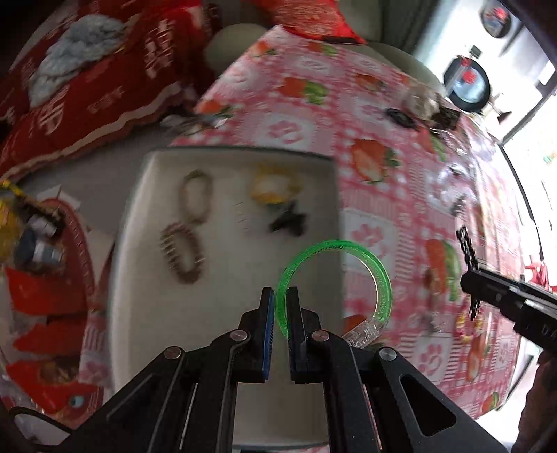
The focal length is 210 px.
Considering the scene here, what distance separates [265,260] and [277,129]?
18.0 cm

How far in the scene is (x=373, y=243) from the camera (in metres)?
0.226

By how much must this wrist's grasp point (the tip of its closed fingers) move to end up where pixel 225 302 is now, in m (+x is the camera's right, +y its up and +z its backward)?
(-0.050, -0.024, -0.056)

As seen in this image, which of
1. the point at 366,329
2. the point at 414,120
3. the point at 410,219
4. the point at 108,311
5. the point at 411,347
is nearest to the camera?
the point at 366,329

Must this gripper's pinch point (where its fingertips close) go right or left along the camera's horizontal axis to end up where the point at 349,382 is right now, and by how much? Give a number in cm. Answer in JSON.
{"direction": "right", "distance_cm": 2.2}

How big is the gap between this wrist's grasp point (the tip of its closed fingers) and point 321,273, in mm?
85

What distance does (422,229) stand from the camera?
9.45 inches

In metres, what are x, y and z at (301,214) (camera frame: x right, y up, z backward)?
(0.020, 0.024, -0.210)

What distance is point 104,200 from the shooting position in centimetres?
75.1

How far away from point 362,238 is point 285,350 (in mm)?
142

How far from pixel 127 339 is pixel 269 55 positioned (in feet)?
1.789

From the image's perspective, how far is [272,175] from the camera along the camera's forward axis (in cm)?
23.1

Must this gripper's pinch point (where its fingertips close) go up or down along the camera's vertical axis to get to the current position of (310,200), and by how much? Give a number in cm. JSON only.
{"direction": "up", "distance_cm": 7.5}

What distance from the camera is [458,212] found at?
0.853ft

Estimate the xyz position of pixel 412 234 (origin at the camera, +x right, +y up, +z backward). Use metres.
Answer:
(0.166, 0.005, -0.236)

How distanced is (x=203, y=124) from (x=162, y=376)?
30.0 cm

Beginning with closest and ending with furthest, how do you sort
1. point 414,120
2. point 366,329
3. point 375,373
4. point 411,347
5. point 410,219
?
point 375,373, point 366,329, point 411,347, point 410,219, point 414,120

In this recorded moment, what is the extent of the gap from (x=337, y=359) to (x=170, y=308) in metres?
0.172

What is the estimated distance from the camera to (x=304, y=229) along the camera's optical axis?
0.706ft

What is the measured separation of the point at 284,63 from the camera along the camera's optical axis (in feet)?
1.084

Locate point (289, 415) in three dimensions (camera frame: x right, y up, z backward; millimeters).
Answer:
(8, -173, -158)

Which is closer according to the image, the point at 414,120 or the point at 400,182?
the point at 400,182

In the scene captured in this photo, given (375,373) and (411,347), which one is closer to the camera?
(375,373)

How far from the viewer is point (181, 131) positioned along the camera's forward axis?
257 mm

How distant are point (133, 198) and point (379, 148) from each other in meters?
0.326

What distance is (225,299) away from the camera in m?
0.188

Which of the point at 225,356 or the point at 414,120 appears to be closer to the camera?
the point at 225,356
